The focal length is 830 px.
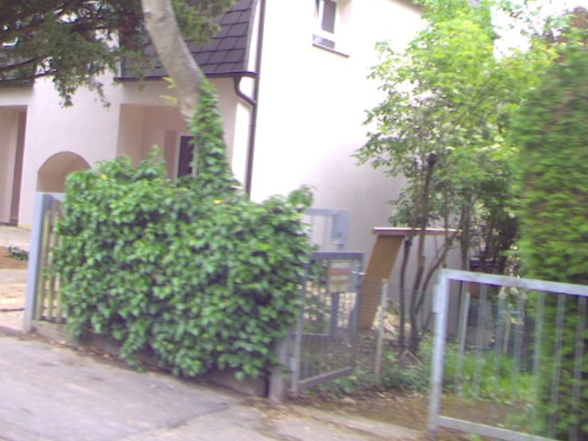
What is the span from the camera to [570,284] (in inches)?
213

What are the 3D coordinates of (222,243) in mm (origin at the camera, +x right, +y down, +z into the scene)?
(-524, 158, 5875)

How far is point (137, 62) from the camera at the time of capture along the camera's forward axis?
388 inches

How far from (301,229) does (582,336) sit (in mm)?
2045

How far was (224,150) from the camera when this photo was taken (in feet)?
20.9

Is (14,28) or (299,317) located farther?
(14,28)

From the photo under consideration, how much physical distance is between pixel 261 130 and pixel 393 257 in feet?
17.2

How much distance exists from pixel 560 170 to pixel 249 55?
33.0 feet

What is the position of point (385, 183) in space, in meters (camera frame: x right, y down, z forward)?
(2.03, -0.81, 18.80)

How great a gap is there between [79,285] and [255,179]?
871 cm

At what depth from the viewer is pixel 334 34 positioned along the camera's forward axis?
17.5m

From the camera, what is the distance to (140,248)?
6243 millimetres

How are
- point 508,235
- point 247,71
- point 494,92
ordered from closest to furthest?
point 494,92 → point 247,71 → point 508,235

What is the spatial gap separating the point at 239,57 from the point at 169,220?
886 centimetres

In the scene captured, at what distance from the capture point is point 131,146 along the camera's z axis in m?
17.0

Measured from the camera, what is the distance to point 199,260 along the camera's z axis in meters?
6.02

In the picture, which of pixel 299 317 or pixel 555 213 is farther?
pixel 299 317

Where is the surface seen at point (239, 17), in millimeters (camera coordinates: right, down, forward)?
(-1003, -3536, 14768)

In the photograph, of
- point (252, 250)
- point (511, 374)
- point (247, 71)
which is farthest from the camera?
point (247, 71)

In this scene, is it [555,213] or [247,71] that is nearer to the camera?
[555,213]

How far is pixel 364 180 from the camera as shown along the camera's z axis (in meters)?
18.1

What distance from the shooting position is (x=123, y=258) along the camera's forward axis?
6222 millimetres

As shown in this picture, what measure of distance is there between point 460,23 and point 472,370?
474 centimetres
